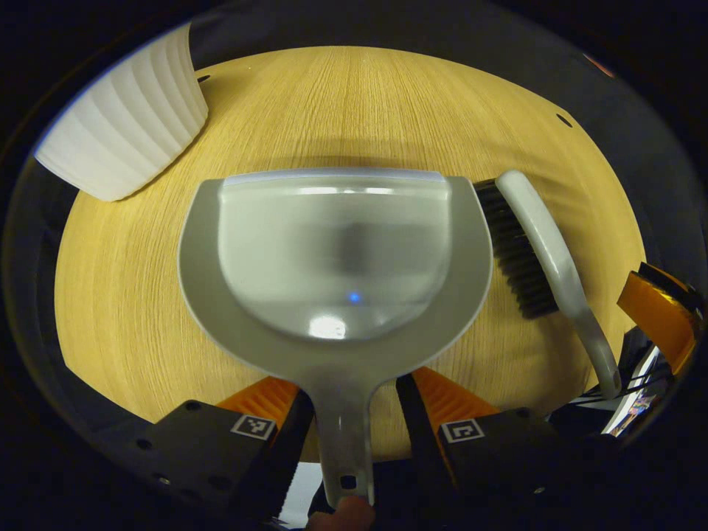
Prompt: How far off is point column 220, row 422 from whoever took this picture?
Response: 56 mm.

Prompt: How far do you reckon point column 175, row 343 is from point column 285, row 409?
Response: 120 mm.

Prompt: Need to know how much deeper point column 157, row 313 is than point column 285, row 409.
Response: 59 mm.

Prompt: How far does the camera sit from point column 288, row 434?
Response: 63 mm.

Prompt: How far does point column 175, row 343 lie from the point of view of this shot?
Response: 131 mm.

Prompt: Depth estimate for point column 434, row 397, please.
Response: 83 mm.

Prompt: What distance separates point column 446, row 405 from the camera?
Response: 76 mm.

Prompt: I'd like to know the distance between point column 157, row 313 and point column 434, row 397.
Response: 199 mm.

